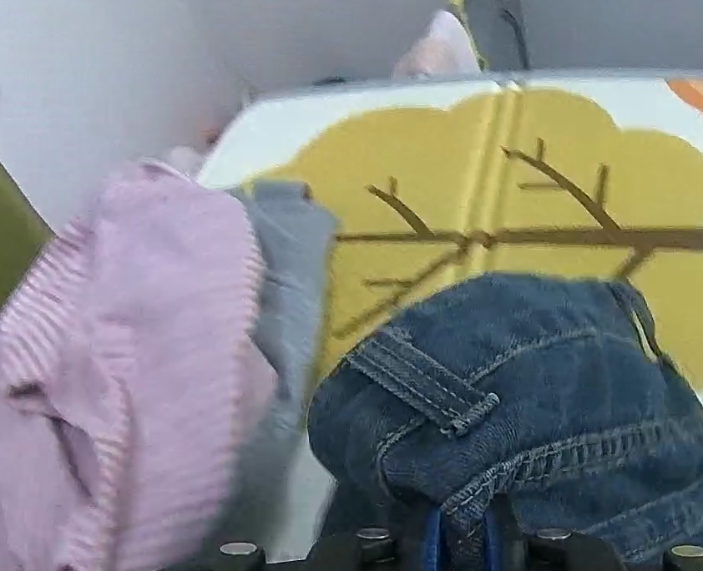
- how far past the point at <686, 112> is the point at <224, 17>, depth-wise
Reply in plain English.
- Estimated 127.5 cm.
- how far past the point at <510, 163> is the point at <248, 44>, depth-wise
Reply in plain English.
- Estimated 132.3 cm.
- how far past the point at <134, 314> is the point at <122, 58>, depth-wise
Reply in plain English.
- Estimated 118.1 cm.
